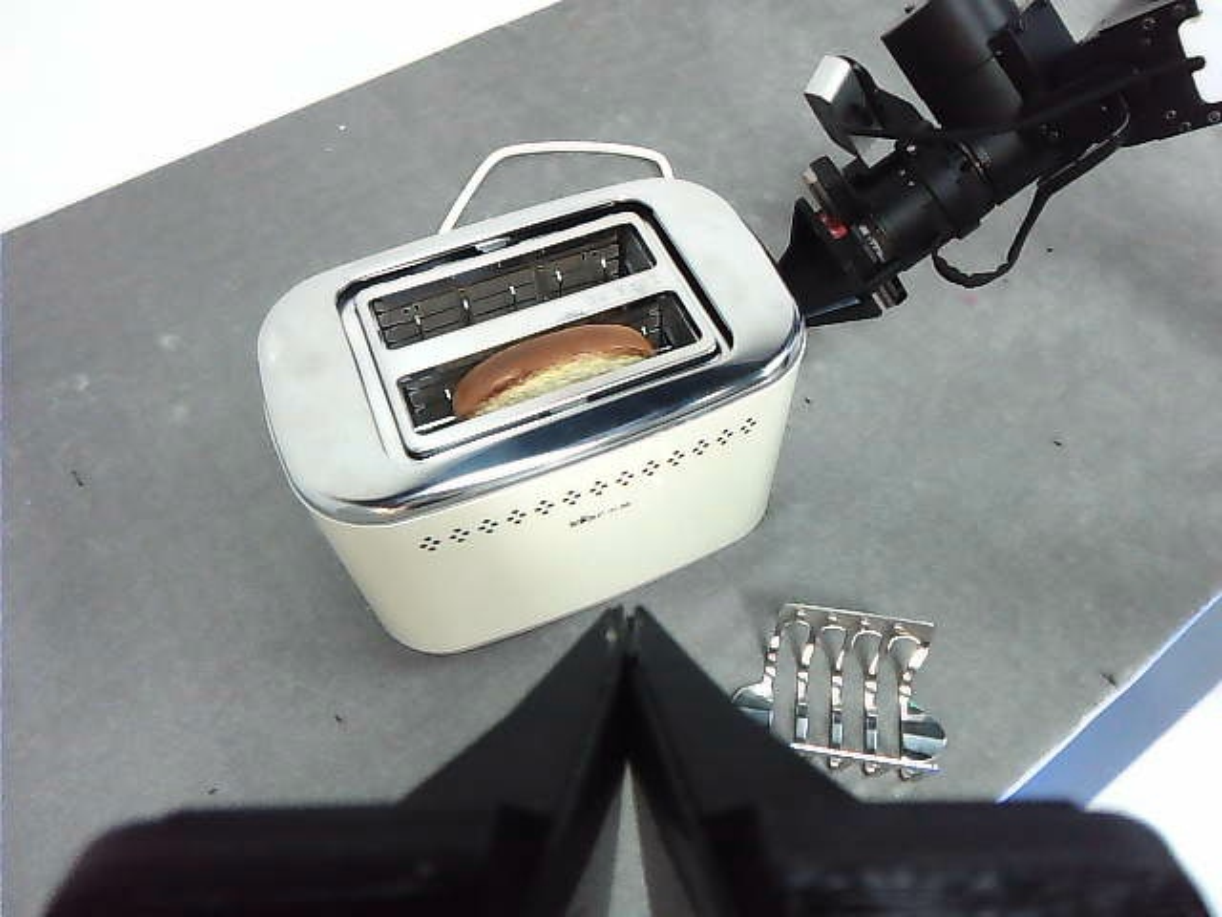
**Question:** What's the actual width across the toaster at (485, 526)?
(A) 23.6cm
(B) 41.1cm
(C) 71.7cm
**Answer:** A

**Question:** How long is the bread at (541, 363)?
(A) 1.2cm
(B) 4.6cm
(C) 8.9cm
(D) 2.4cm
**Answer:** C

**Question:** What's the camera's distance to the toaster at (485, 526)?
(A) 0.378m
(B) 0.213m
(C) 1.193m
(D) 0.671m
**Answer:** A

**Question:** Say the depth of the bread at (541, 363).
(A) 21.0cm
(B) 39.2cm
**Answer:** B

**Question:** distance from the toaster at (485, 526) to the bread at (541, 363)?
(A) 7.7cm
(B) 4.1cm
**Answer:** A

